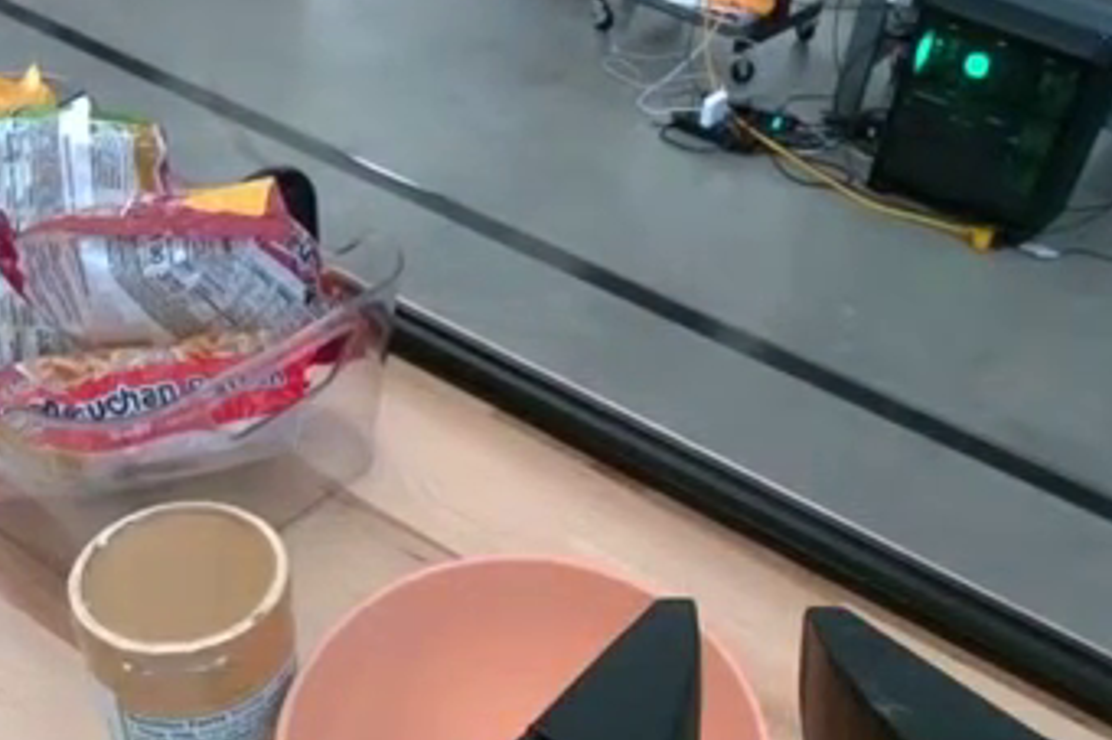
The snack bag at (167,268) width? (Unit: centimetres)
5.6
